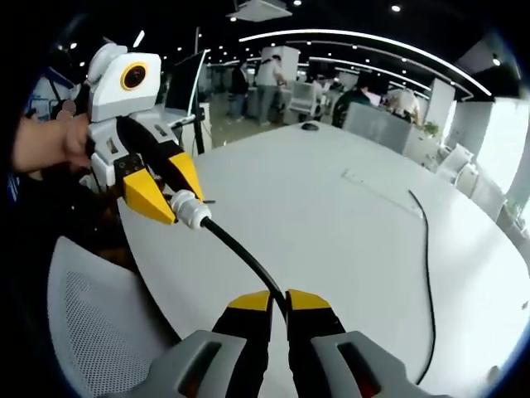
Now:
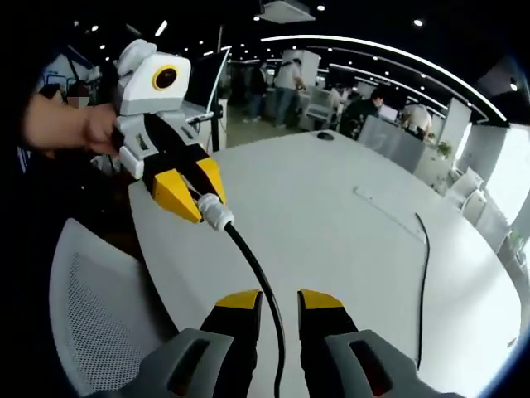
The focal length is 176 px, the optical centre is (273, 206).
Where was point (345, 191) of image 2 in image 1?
[335, 179]
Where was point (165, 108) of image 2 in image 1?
[137, 108]
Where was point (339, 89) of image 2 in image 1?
[320, 80]
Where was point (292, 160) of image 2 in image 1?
[278, 154]
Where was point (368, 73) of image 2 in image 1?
[348, 62]
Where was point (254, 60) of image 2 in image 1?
[234, 61]
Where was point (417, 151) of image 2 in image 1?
[404, 133]
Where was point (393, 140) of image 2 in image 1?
[380, 125]
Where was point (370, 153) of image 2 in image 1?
[357, 139]
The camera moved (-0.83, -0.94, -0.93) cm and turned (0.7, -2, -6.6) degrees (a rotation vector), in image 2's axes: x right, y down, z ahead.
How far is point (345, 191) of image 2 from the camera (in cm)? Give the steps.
Same point in image 1: (335, 179)
Lens distortion: small
Corrected for the turn = (335, 179) rotated by (-0.7, 2, 6.6) degrees = (344, 189)
Parallax in y = 189 - 191 = -2 px, too small to triangulate
Depth by eye ~ 51.8 cm
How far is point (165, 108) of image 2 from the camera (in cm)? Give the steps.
Same point in image 1: (137, 108)
Lens distortion: too large to triangulate
Depth by eye ~ 13.8 cm
